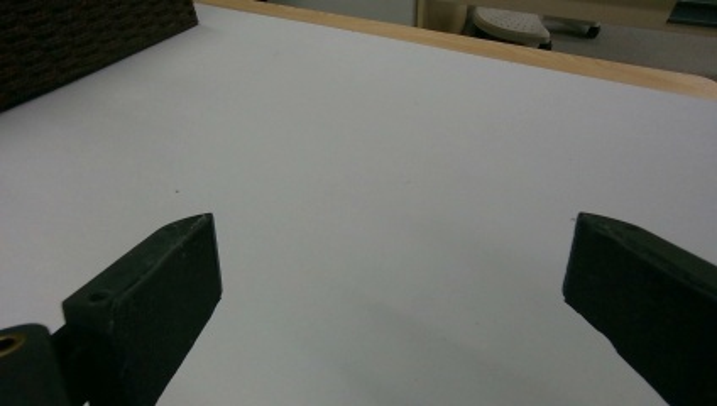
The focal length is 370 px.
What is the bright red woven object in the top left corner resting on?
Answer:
The woven object is dark brown rather than bright red, and it rests on the white surface.
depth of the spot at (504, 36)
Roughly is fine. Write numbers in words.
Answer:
one thousand six hundred fifty-seven millimetres
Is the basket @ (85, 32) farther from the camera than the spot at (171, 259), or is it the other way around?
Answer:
the basket @ (85, 32)
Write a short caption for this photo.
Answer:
Robot gripper over a white tabletop
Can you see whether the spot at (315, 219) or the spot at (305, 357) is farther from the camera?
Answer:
the spot at (315, 219)
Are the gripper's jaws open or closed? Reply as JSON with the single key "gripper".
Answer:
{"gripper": "open"}
